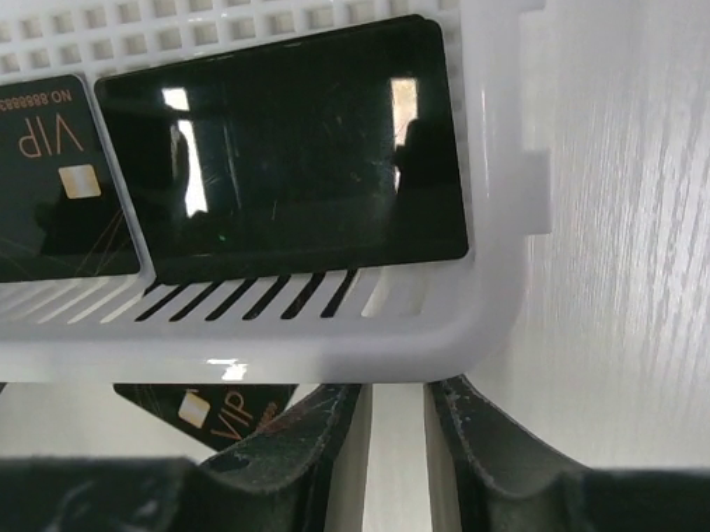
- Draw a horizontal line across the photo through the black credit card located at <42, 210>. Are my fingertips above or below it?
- Below
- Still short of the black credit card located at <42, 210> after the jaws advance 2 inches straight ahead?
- Nope
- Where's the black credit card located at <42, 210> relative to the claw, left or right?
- Left
